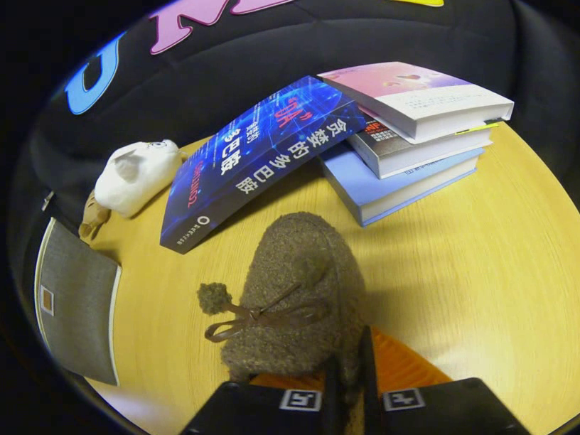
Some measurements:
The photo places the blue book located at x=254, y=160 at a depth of 8.5 inches.
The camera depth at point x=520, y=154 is 7.8 inches.
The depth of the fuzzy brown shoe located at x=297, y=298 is 4.9 inches.
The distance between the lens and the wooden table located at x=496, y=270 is 5.4 inches.
